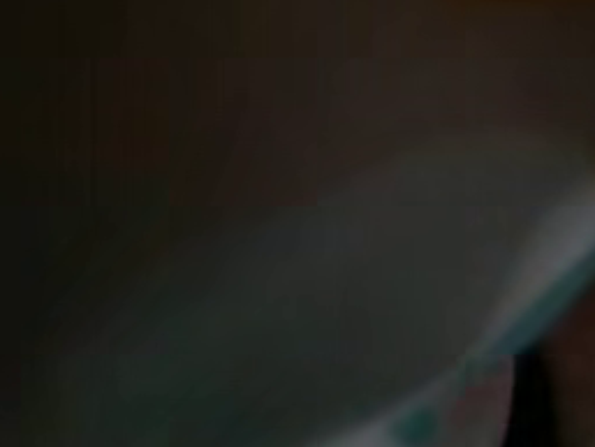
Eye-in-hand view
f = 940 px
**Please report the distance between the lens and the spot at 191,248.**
about 8.6 cm

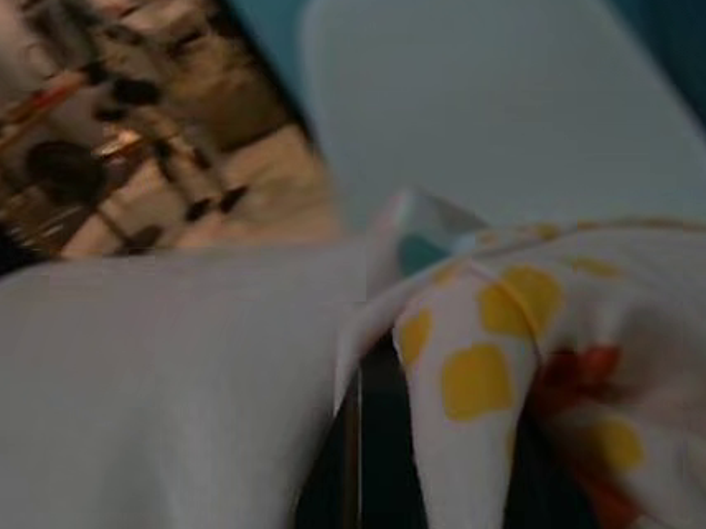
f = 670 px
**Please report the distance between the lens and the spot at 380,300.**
about 9.3 cm

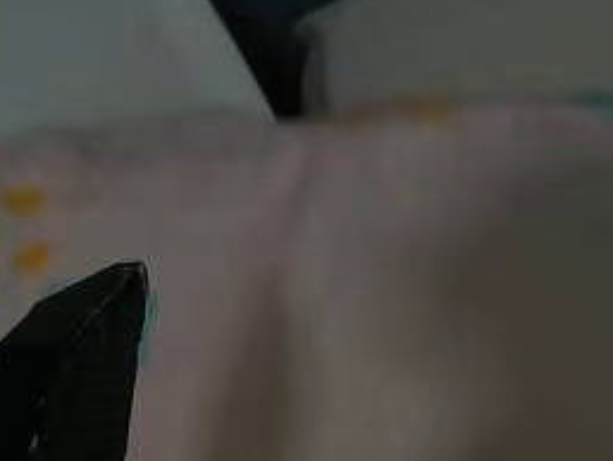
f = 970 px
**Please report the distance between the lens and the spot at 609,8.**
about 48.0 cm

